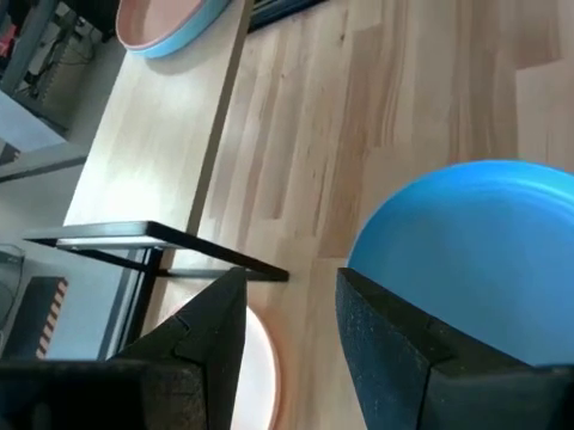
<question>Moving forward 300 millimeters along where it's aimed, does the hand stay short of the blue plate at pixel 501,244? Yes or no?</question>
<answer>No.</answer>
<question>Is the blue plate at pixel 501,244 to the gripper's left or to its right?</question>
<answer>Right.</answer>
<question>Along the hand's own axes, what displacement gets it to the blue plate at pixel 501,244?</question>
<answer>171 millimeters right, 62 millimeters down and 171 millimeters forward.</answer>
